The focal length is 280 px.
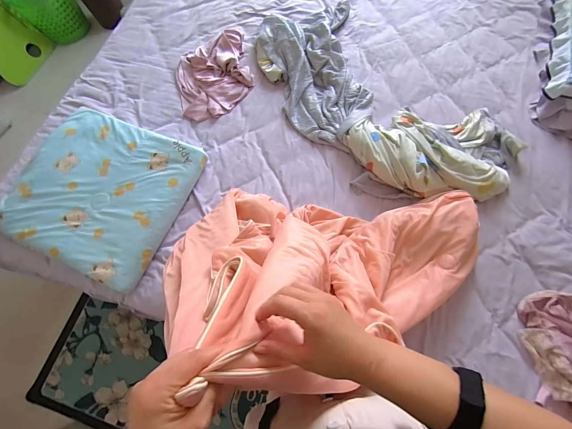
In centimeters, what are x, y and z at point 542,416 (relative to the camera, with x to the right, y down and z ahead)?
(23.6, 18.5, 25.2)

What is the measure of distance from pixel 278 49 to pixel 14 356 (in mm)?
2012

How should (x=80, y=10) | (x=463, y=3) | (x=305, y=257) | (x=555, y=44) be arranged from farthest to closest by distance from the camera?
(x=80, y=10) → (x=463, y=3) → (x=555, y=44) → (x=305, y=257)

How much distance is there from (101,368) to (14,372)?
69.1 cm

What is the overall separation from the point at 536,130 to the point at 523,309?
0.586 meters

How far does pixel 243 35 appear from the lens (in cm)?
111.4

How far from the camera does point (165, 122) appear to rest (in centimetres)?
100.7

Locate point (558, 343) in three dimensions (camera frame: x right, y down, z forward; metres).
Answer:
(0.686, 0.323, 0.681)

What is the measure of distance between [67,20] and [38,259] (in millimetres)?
1914

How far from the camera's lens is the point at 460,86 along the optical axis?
3.177 ft

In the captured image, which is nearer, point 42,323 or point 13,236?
point 13,236

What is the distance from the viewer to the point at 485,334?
72.8cm

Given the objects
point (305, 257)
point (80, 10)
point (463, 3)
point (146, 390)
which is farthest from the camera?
point (80, 10)

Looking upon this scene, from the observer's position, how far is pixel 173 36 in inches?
45.62

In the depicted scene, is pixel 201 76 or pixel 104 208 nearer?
pixel 104 208

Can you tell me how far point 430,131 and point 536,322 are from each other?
609mm

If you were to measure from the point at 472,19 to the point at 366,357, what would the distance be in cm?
135.1

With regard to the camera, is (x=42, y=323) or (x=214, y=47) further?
(x=42, y=323)

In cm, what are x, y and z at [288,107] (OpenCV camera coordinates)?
(1.0, -38.2, 96.7)

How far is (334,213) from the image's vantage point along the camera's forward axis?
2.720 feet

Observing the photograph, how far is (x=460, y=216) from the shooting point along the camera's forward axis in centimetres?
73.6

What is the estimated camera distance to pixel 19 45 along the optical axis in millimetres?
1912

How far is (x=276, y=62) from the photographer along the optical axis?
3.306 feet
